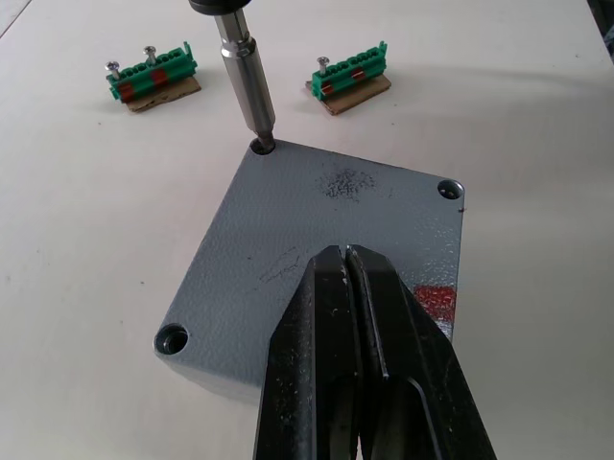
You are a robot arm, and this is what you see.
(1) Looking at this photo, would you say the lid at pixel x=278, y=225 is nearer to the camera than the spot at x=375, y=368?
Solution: nope
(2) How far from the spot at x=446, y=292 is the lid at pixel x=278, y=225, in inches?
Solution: 1.9
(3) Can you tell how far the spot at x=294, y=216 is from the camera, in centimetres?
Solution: 11.0
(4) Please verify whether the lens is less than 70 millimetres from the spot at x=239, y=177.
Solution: nope
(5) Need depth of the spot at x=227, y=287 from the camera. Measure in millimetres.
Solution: 100
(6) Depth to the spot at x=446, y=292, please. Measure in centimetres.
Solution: 9.9
